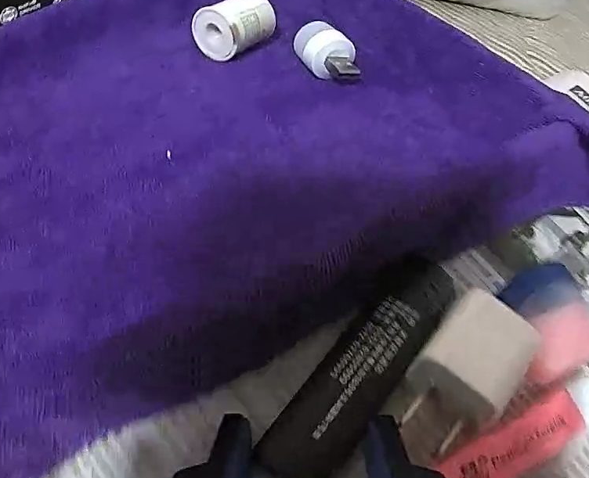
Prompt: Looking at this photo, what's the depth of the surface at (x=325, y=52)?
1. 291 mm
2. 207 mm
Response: 2.

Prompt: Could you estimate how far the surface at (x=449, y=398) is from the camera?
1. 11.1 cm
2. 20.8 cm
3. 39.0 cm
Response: 1.

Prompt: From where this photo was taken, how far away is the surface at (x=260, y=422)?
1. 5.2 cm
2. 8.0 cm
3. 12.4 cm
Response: 3.

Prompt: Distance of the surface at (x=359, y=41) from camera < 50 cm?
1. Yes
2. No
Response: 1.

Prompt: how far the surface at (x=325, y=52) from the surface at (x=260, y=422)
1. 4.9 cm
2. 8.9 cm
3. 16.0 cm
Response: 3.

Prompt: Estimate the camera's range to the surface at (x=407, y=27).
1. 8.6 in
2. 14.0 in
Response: 1.

